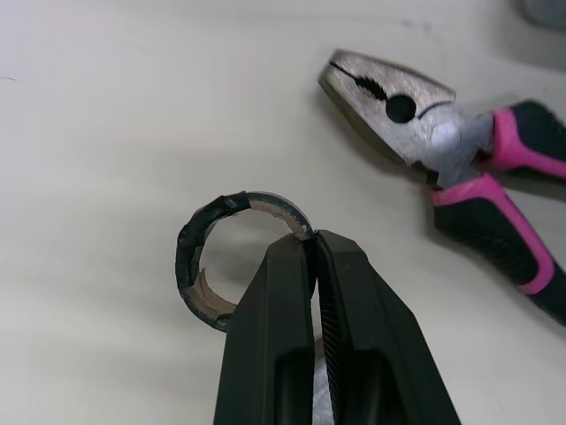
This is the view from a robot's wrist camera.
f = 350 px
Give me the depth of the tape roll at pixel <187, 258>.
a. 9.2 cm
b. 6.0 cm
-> a
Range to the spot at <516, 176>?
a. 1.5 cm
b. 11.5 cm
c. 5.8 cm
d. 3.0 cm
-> b
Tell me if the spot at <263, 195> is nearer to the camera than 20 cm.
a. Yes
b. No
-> a
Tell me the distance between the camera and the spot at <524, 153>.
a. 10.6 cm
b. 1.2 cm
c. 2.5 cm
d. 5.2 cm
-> a
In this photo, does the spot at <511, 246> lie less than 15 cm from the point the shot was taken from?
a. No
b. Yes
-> b
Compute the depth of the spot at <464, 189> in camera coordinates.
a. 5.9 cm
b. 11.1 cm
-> b
